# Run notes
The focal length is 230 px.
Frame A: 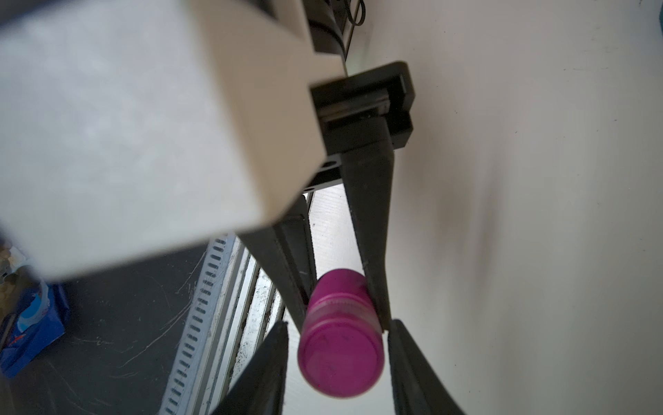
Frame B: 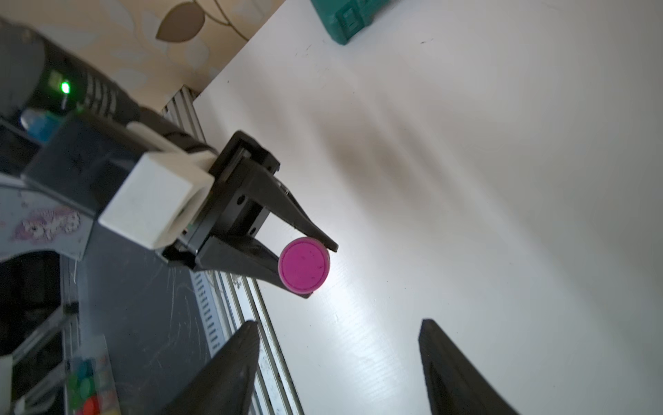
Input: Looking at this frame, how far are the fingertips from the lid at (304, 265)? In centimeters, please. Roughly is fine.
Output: 7
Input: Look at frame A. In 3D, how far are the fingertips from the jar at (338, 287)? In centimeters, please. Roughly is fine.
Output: 2
